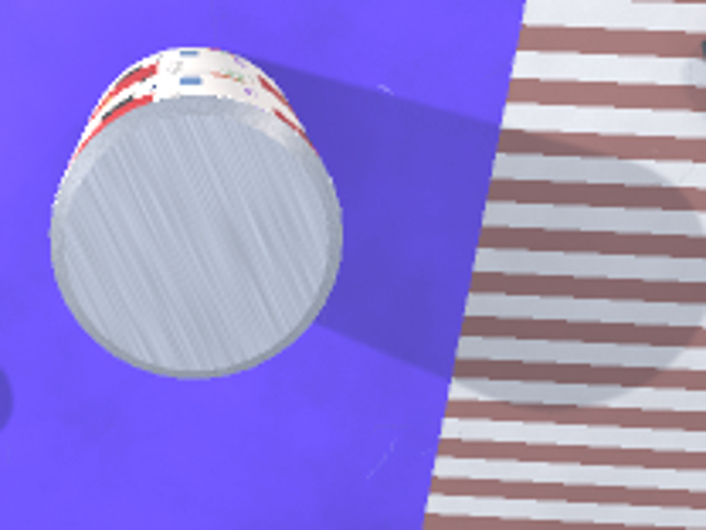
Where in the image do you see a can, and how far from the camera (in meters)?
(195, 219), 0.259 meters

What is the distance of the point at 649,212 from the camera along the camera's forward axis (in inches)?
15.65

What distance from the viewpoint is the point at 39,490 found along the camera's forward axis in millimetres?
394

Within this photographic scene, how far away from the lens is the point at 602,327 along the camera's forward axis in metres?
0.41

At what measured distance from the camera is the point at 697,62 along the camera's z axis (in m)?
0.38

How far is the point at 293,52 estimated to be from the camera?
14.20 inches

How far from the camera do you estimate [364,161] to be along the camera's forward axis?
0.38 meters

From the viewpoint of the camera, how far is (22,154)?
355 mm

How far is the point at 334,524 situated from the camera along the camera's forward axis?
0.42 meters
